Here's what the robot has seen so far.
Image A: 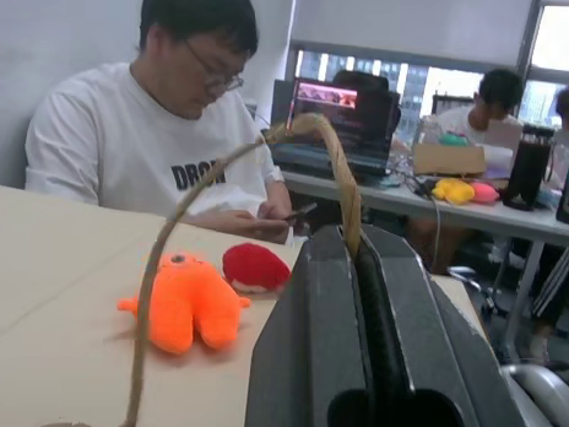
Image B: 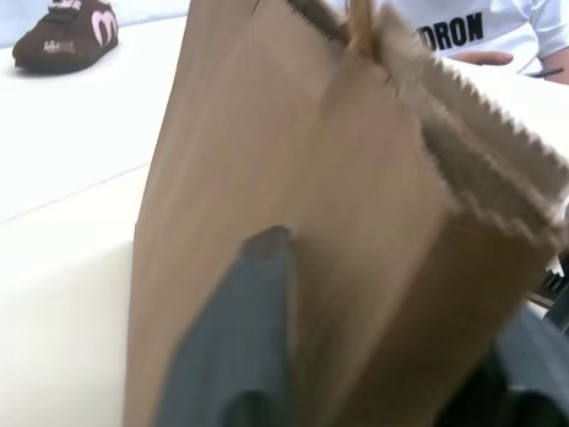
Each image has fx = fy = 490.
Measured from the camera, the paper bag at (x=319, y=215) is 8.6 centimetres away.
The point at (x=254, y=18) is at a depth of 13.0 centimetres.
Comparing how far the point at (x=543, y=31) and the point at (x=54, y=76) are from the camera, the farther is the point at (x=543, y=31).
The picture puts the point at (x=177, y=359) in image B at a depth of 6.3 centimetres.
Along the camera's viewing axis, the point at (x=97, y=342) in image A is 35.1 centimetres out.
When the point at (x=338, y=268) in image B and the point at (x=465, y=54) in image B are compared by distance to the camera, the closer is the point at (x=338, y=268) in image B.
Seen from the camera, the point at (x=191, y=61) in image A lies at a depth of 83.7 centimetres.
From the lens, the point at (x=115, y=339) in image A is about 35.7 centimetres away.
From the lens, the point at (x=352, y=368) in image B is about 6.6 centimetres away.
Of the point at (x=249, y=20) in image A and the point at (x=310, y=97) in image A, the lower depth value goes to the point at (x=249, y=20) in image A.
